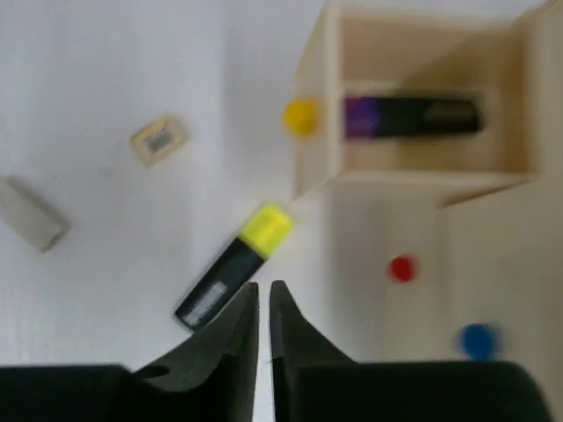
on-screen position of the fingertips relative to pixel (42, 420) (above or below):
above
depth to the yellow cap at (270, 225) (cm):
30.1
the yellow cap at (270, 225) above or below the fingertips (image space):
above
